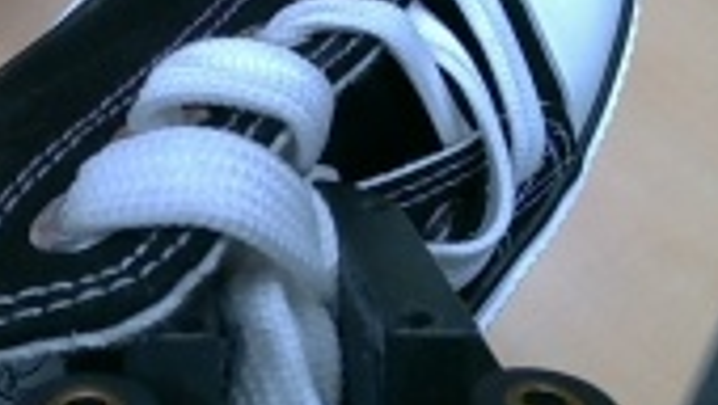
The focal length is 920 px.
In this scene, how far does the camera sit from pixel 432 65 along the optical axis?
14.1 centimetres

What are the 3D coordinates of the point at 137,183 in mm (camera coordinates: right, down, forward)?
(-21, -2, 86)

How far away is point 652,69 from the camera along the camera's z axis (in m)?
0.350

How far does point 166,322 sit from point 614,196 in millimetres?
272

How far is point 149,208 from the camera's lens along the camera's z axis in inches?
3.36

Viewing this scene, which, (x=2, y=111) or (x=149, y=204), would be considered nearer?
(x=149, y=204)

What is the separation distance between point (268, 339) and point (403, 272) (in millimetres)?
14

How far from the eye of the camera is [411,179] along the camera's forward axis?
0.469 feet

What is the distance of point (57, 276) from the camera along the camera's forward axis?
0.082 m

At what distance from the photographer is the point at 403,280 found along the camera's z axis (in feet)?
0.286

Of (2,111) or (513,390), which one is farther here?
(2,111)

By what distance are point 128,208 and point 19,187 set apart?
1.5 cm

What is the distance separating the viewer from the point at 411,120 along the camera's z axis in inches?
5.72

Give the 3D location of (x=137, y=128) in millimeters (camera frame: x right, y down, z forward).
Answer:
(-26, -9, 104)

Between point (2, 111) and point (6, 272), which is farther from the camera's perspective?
point (2, 111)

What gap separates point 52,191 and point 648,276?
274mm

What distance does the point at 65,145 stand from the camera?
100mm

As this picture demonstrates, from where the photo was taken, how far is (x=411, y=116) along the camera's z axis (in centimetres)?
14.5

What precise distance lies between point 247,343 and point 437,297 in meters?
0.018

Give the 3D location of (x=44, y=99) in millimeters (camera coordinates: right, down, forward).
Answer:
(-40, -13, 111)
